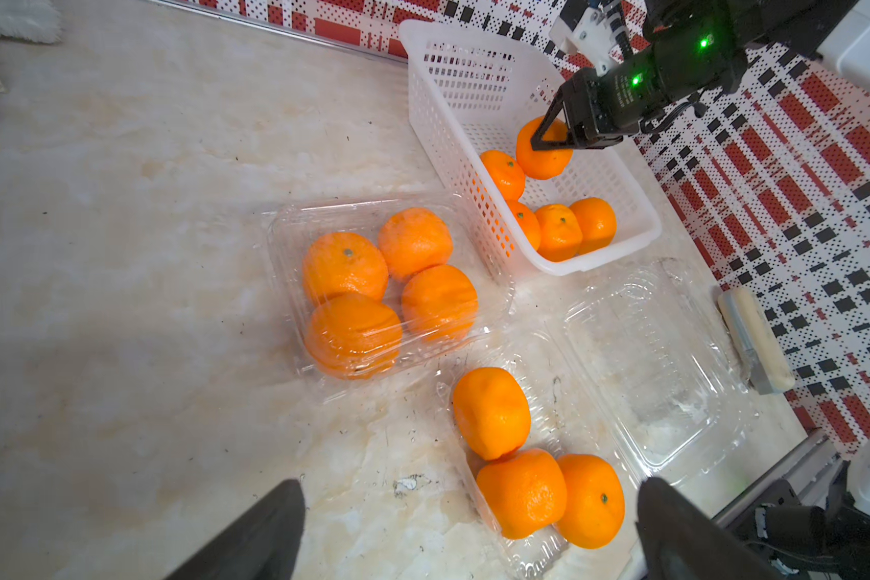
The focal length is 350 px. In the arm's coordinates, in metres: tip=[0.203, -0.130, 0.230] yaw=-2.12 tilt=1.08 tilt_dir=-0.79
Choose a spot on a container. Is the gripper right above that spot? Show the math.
Container: at (565, 576)
Going straight down, the gripper lands at: (355, 522)
Gap right in the picture ~ 0.193 m
Gap up in the picture ~ -0.038 m
Picture right, in the arm's axes = (cos(yaw), sin(yaw)) = (cos(-2.12), sin(-2.12)) = (-0.522, -0.853)
Picture up, in the arm's axes = (-sin(yaw), cos(yaw)) = (0.853, -0.522)
Move = gap right * picture right + gap up * picture up = 0.193 * (-0.522, -0.853) + (-0.038) * (0.853, -0.522) = (-0.133, -0.145) m
New position = tip + move = (0.203, -0.130) + (-0.133, -0.145) = (0.070, -0.275) m
Length of the move = sqrt((-0.133)**2 + (-0.145)**2) = 0.197 m
Lined up (within 0.02 m)? 0.197 >= 0.02, so no
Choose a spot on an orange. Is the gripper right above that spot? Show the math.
Orange: at (521, 484)
Going straight down, the gripper lands at: (355, 522)
Gap right in the picture ~ 0.110 m
Gap up in the picture ~ 0.023 m
Picture right, in the arm's axes = (cos(yaw), sin(yaw)) = (cos(-2.12), sin(-2.12)) = (-0.522, -0.853)
Picture up, in the arm's axes = (-sin(yaw), cos(yaw)) = (0.853, -0.522)
Move = gap right * picture right + gap up * picture up = 0.110 * (-0.522, -0.853) + 0.023 * (0.853, -0.522) = (-0.038, -0.106) m
New position = tip + move = (0.203, -0.130) + (-0.038, -0.106) = (0.165, -0.236) m
Length of the move = sqrt((-0.038)**2 + (-0.106)**2) = 0.113 m
Lined up (within 0.02 m)? 0.113 >= 0.02, so no
